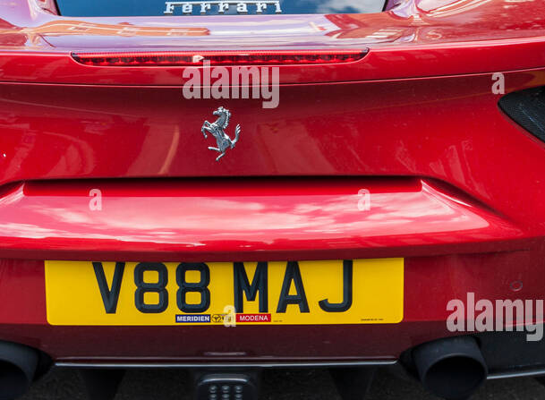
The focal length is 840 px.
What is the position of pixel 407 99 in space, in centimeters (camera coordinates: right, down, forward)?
(23, -17, 145)

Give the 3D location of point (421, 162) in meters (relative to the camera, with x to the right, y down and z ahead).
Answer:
(0.26, -0.07, 1.50)

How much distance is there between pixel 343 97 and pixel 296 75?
100 millimetres

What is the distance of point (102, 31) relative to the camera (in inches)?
56.8

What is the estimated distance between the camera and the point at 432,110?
4.82 ft

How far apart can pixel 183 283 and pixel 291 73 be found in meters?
0.43

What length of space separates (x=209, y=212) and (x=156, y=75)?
0.88 feet

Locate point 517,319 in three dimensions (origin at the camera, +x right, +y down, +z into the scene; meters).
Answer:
(0.45, 0.22, 1.62)

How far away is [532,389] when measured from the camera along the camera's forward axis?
7.39 ft

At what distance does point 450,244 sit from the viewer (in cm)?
149

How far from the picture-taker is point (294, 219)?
1.48m

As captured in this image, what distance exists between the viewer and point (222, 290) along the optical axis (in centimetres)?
153

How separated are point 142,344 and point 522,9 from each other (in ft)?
3.04

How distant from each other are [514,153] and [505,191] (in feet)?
0.23

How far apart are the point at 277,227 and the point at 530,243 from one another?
451mm

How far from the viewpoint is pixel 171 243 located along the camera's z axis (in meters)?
1.46

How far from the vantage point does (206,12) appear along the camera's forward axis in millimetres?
1662

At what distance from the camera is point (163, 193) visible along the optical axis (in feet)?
4.92
